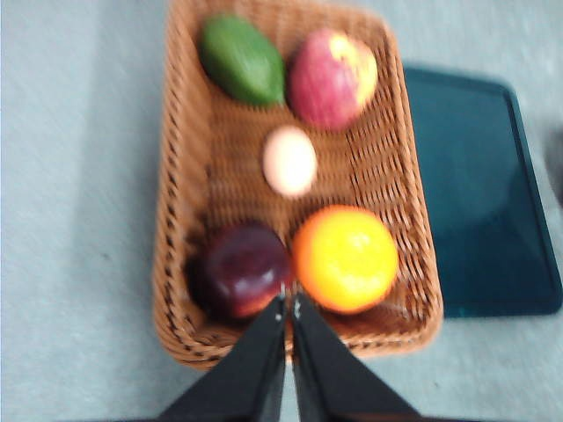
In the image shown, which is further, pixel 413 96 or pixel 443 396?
pixel 413 96

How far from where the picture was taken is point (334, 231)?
278mm

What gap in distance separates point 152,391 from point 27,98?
0.243 meters

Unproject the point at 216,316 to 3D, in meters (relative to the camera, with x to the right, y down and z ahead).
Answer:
(-0.052, 0.073, 0.275)

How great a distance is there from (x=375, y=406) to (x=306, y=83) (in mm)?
283

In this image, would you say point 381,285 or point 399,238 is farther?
point 399,238

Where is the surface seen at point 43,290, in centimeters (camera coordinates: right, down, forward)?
(-17.2, 5.5, 27.7)

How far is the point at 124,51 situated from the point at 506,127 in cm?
40.3

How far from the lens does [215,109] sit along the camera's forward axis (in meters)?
0.345

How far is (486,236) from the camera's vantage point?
398 mm

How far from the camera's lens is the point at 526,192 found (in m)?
0.431

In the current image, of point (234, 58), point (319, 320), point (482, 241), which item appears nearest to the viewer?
point (319, 320)

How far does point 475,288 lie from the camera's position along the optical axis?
0.376m

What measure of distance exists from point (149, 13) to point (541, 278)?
0.456m

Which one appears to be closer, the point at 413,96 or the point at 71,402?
the point at 71,402

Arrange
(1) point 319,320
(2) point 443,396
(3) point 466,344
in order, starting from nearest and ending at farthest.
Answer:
(1) point 319,320, (2) point 443,396, (3) point 466,344

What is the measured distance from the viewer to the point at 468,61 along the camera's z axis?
1.556 ft

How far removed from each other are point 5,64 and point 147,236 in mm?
179

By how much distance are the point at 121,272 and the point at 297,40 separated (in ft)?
0.815

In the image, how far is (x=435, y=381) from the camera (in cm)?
34.0

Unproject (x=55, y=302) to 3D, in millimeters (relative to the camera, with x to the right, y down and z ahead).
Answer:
(-163, 64, 277)

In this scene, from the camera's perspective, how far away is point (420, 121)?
1.375ft

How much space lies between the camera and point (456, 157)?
16.46 inches
